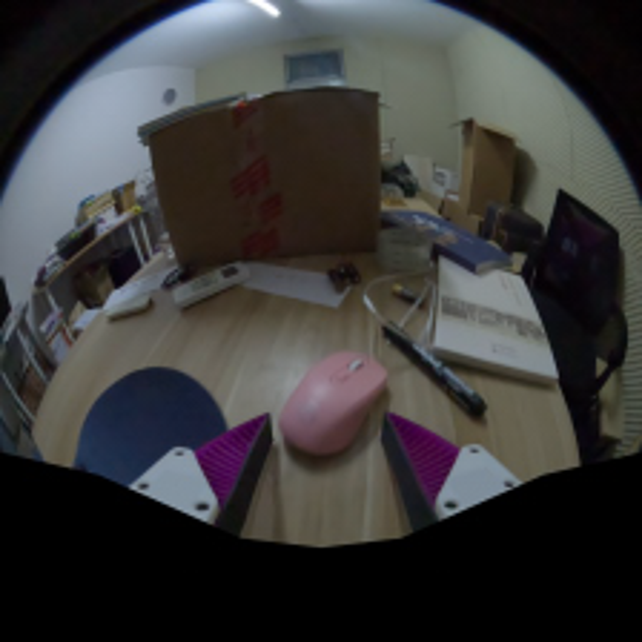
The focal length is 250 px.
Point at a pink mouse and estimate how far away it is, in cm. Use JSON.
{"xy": [325, 411], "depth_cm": 17.6}
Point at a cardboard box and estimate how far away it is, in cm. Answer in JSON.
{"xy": [285, 173], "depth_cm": 35.8}
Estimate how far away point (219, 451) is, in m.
0.105
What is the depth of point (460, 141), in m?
2.553
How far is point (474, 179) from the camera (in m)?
1.421
